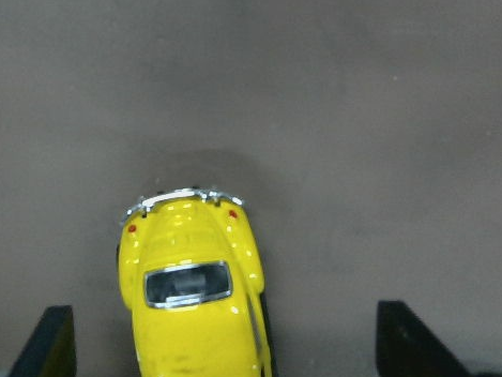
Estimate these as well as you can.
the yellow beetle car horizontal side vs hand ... left
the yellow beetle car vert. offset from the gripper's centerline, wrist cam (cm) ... 1.9 up
